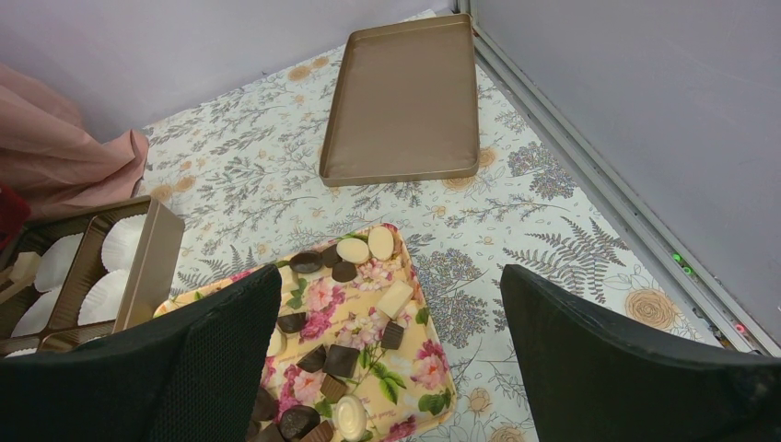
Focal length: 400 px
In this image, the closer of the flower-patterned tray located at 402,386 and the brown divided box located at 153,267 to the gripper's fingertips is the flower-patterned tray.
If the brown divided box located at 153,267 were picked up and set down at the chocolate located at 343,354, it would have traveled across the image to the right.
